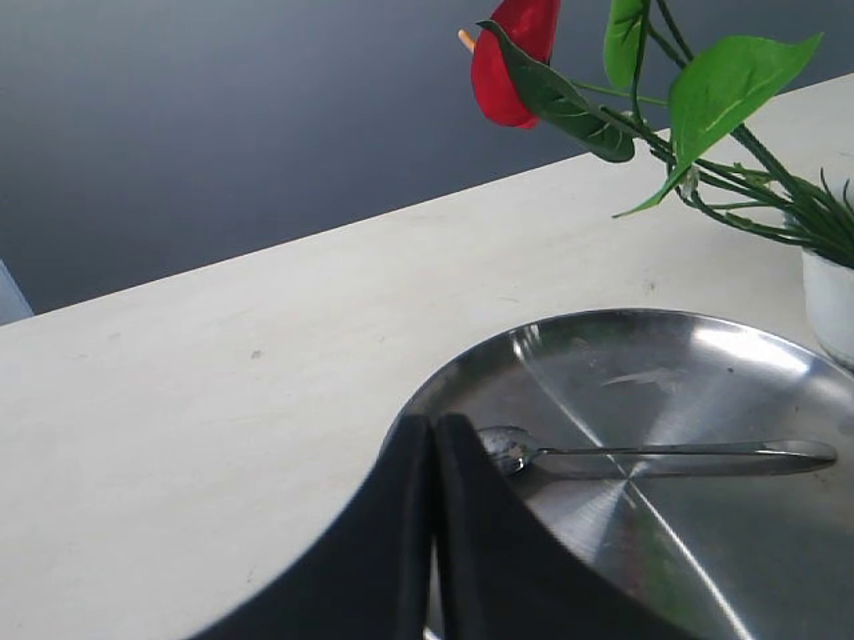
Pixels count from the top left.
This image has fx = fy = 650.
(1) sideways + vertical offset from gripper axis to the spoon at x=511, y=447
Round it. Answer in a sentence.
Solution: To line the gripper up with the spoon at x=511, y=447 in its own frame, it should move 5 cm to the right and 14 cm down.
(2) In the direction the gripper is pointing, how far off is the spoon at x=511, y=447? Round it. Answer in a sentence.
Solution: Depth-wise, along the approach, the spoon at x=511, y=447 lies in front of the fingers by 21 cm.
